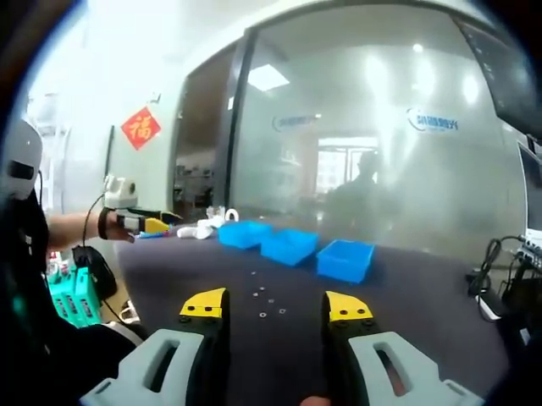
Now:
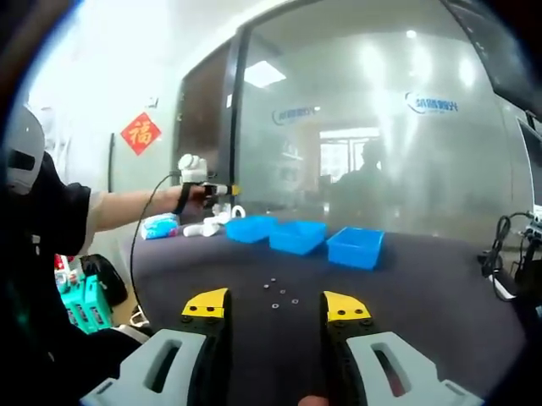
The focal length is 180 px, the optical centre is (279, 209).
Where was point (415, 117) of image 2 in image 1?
[415, 133]
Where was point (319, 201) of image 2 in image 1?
[313, 209]
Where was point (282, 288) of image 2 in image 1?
[271, 297]
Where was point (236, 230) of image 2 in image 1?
[229, 234]
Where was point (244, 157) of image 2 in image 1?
[241, 160]
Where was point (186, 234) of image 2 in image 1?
[180, 236]
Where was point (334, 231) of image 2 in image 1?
[324, 243]
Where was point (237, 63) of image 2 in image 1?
[242, 66]
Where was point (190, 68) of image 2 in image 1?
[195, 67]
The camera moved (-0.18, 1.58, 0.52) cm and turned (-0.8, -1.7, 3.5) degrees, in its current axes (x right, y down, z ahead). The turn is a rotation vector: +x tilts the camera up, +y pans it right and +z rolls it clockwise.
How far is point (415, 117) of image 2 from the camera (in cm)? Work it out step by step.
Match in image 1: (415, 133)
Lens distortion: too large to triangulate
Depth ≈ 47.5 cm
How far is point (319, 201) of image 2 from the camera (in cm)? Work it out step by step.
Match in image 1: (313, 209)
Lens distortion: small
With the camera's turn undone = (313, 209) rotated by (0.8, 1.7, -3.5) degrees = (318, 204)
Disparity in y = 204 − 201 = 3 px, too small to triangulate
Depth ≈ 76.8 cm
